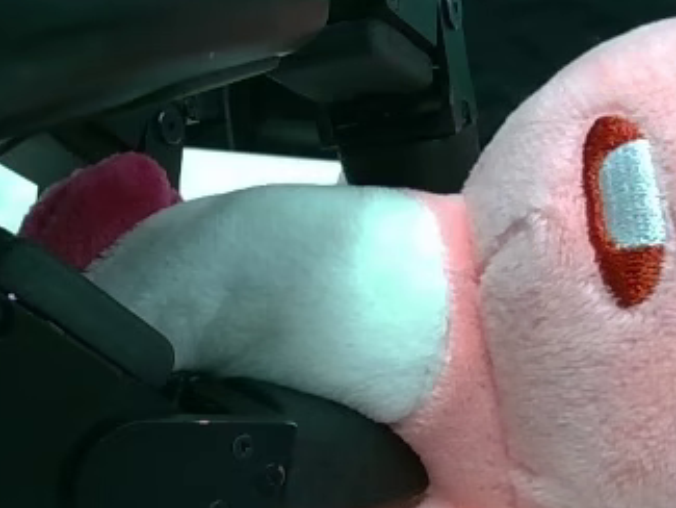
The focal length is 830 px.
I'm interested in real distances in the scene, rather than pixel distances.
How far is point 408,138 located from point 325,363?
0.056m

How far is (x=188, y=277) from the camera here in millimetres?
105

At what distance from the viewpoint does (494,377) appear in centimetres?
9.8

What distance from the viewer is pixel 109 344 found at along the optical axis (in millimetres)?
89

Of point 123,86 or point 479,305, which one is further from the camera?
point 479,305

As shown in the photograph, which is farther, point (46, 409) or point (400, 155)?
point (400, 155)

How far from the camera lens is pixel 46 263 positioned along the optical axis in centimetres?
8.7

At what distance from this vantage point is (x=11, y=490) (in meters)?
0.084

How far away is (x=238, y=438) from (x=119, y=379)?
15mm

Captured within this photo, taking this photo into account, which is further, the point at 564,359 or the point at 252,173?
the point at 252,173

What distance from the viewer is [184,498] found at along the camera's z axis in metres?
0.092

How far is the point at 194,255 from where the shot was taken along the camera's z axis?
0.107 metres

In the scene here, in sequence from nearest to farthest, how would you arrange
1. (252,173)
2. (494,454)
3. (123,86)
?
(123,86)
(494,454)
(252,173)

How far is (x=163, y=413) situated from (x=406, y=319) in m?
0.030

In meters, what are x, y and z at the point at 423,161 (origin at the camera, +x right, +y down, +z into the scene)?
(0.015, -0.016, 0.145)

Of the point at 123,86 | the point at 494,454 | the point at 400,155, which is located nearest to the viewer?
the point at 123,86

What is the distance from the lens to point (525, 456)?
0.311ft

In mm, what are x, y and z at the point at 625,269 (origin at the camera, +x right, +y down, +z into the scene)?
(30, 2, 87)

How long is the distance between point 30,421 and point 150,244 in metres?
0.033

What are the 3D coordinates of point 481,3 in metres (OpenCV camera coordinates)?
(0.139, -0.243, 0.797)

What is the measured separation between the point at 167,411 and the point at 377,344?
0.026 metres

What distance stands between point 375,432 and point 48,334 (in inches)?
1.66

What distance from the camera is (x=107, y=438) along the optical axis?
0.086m
